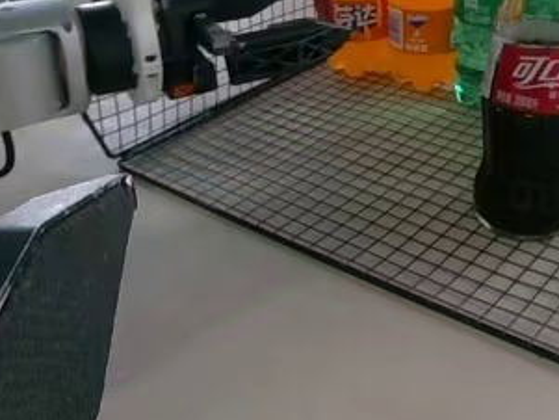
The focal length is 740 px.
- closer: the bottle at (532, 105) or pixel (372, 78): the bottle at (532, 105)
